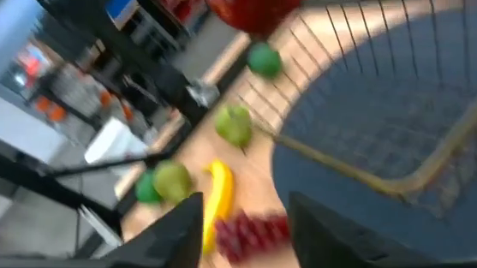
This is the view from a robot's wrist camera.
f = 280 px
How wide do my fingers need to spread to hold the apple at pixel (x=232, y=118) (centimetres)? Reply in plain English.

Close to 7.1 cm.

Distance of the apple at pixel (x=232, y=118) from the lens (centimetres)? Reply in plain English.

The depth is 53.5 cm.

